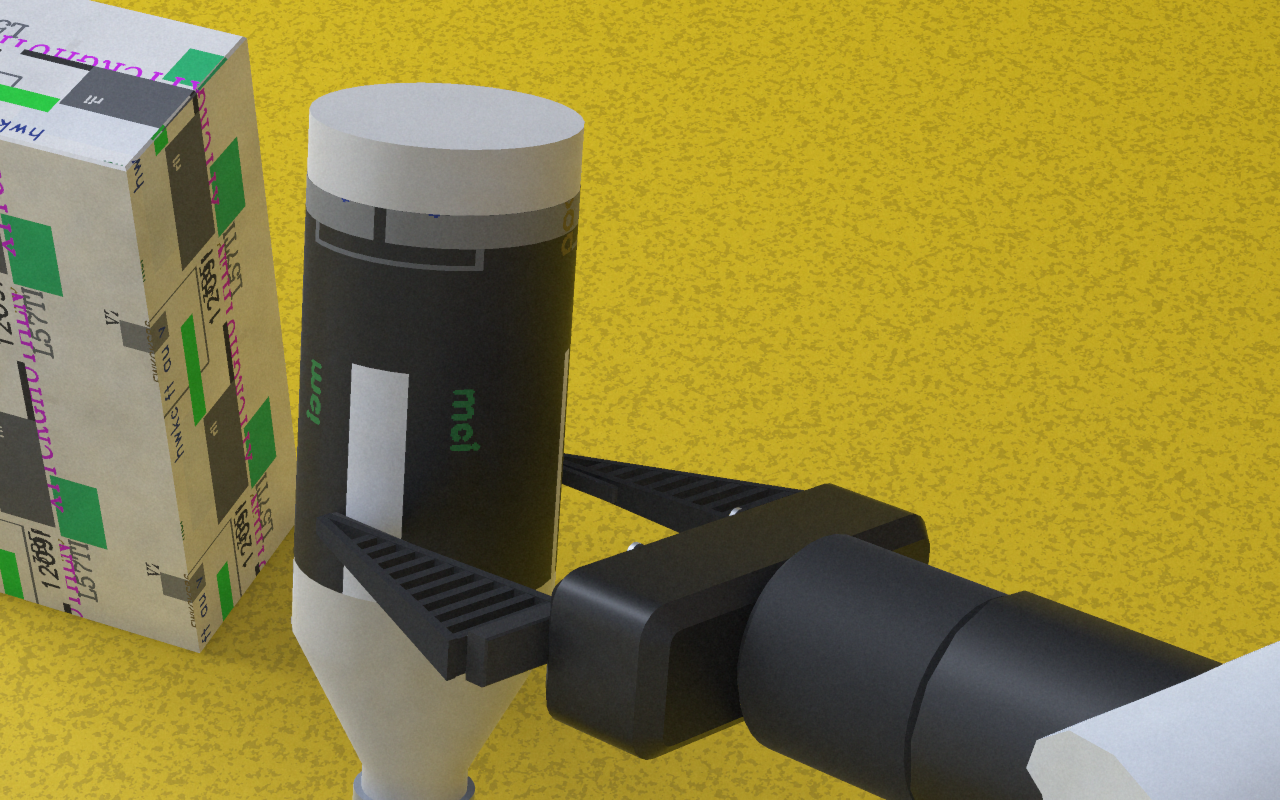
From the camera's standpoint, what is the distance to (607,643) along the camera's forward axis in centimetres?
64.4

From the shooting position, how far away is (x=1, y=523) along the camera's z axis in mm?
888

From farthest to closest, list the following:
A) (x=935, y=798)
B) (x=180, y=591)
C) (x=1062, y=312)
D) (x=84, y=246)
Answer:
(x=1062, y=312)
(x=180, y=591)
(x=84, y=246)
(x=935, y=798)

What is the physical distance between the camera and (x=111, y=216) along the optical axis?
2.590 ft

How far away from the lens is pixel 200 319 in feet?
2.743

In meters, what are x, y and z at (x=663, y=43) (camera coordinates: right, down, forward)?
(0.008, -0.127, 1.117)

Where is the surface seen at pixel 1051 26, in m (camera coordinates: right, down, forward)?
(0.148, -0.134, 1.122)

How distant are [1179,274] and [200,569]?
1.115 ft

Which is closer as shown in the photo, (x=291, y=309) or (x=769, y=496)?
(x=769, y=496)

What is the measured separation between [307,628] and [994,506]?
26.8 cm

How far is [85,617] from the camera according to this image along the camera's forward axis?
0.900 metres

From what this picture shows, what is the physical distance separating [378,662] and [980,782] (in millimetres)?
171

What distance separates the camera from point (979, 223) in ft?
3.396

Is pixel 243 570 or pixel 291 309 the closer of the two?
pixel 243 570

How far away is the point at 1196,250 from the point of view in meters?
1.022

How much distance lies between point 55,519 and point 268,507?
0.064 meters

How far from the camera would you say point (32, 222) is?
0.803m
